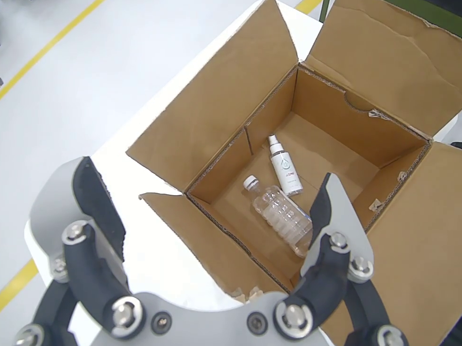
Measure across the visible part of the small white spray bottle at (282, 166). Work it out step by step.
Physical span ~ 13.6 cm
Opposite edges: (270, 135), (294, 194)
Span in the image = sqrt((294 - 270)**2 + (194 - 135)**2) = 64 px
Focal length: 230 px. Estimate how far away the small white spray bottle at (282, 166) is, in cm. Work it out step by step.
Distance = focal length * physical span / span in the image = 230 * 13.6 / 64 = 48.9 cm
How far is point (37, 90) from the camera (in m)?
1.692
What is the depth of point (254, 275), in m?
0.276
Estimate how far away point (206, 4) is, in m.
1.578
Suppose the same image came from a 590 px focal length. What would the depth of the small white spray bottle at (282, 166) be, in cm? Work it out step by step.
Distance = focal length * physical span / span in the image = 590 * 13.6 / 64 = 125.4 cm
